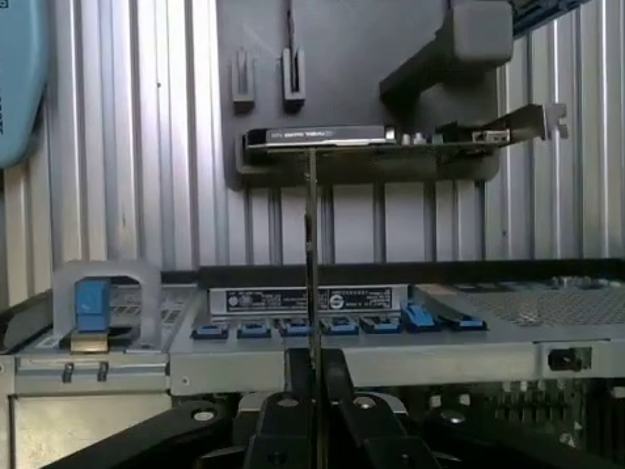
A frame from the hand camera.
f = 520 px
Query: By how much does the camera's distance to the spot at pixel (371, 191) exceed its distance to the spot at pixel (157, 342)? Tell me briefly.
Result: About 169 mm.
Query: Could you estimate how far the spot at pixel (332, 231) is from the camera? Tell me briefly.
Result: About 390 mm from the camera.
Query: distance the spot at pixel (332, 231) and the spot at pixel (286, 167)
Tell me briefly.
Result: Roughly 72 mm in a straight line.
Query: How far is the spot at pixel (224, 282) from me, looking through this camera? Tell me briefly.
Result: Approximately 365 mm.
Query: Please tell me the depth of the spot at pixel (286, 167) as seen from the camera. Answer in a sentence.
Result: It's roughly 342 mm from the lens.
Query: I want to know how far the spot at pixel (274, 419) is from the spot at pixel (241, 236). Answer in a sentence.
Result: It comes to 284 mm.
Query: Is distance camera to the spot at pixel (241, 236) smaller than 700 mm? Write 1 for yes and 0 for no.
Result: 1
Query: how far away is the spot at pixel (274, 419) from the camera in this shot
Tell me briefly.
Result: Looks like 103 mm.
